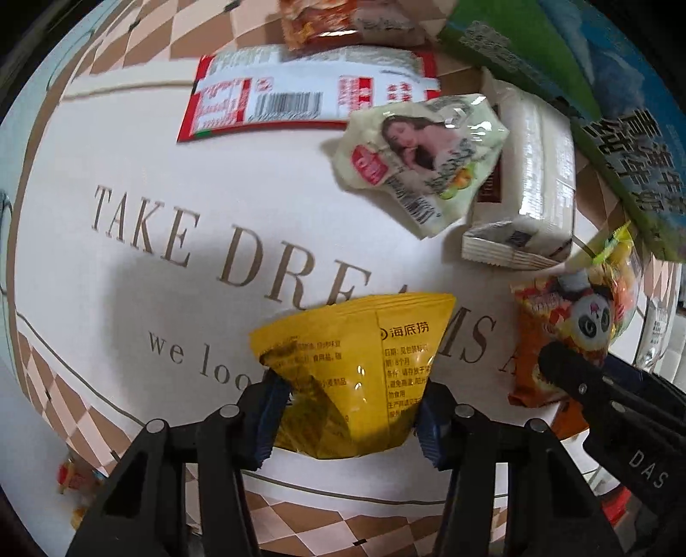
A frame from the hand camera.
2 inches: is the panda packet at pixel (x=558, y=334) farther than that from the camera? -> Yes
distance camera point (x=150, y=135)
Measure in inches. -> Its depth is about 3.6 inches.
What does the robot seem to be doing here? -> Picking up or placing a packet
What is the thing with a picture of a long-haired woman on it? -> It is a small, pale-green packet, seemingly of a snack or sweet.
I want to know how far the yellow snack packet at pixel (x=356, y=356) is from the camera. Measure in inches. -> Close to 3.3 inches.
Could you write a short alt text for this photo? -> A robotic gripper closes around a yellow packet on a white surface printed with lettering and edged in a brown diamond pattern, with other packaged items nearby.
